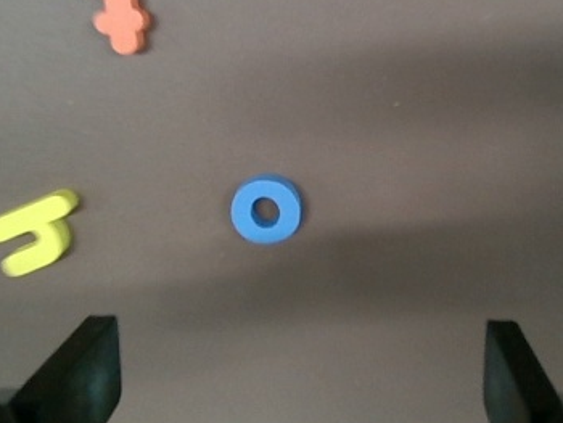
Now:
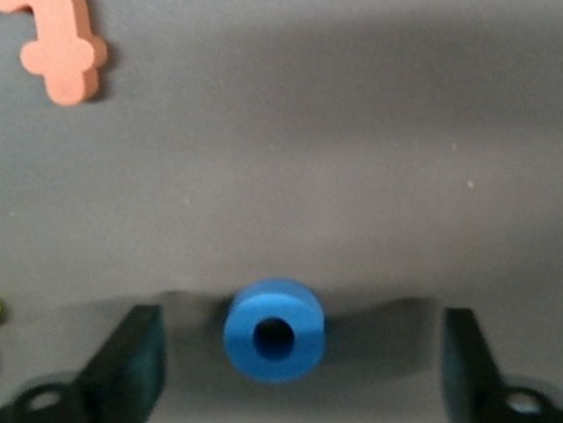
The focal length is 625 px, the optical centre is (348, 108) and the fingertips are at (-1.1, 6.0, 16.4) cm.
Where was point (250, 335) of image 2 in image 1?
[249, 210]
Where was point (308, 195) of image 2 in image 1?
[286, 114]
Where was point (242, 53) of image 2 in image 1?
[239, 18]
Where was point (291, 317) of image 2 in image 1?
[277, 197]
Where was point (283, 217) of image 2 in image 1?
[270, 130]
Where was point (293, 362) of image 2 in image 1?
[279, 228]
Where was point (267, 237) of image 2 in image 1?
[260, 143]
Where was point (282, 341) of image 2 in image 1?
[271, 213]
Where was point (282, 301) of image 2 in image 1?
[271, 186]
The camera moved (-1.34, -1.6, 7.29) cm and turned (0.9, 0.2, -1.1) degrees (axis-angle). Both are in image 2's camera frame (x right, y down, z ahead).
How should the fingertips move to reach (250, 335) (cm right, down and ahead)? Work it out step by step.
Same point in image 1: (249, 210)
Lens distortion: small
Corrected for the turn = (249, 210) rotated by (-0.9, -0.2, 1.1) degrees = (244, 218)
Disparity in y = 218 - 335 = -117 px
Pixels from centre = 218 - 108 = 110 px
Depth = (focal length * move down - pixels from centre * move ahead) / disparity = (625 * (-1.6) - 110 * 7.29) / (-117) = (-1000 - 801.9) / (-117) = -1801.9 / (-117) = 15.4 cm
Right of the camera = (x - centre x) * depth / focal length = (250 - 348) * 15.4 / 625 = -2.4 cm
Down from the camera = (y - centre y) * depth / focal length = (335 - 108) * 15.4 / 625 = 5.6 cm
From the fingertips = (right, down, depth) - fingertips = (-2.4, 5.6, 15.4) - (-1.1, 6.0, 16.4) = (-1.3, -0.4, -1.0) cm
Between the fingers? yes
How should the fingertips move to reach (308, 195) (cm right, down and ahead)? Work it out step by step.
Same point in image 1: (286, 114)
Lens distortion: small
Corrected for the turn = (286, 114) rotated by (-0.9, -0.2, 1.1) degrees = (284, 123)
Disparity in y = 123 - 195 = -72 px
Pixels from centre = 123 - 108 = 15 px
Depth = (focal length * move down - pixels from centre * move ahead) / disparity = (625 * (-1.6) - 15 * 7.29) / (-72) = (-1000 - 109.35) / (-72) = -1109.35 / (-72) = 15.4 cm
Right of the camera = (x - centre x) * depth / focal length = (308 - 348) * 15.4 / 625 = -1.0 cm
Down from the camera = (y - centre y) * depth / focal length = (195 - 108) * 15.4 / 625 = 2.1 cm
From the fingertips = (right, down, depth) - fingertips = (-1.0, 2.1, 15.4) - (-1.1, 6.0, 16.4) = (0.1, -3.9, -1.0) cm
Between the fingers? no
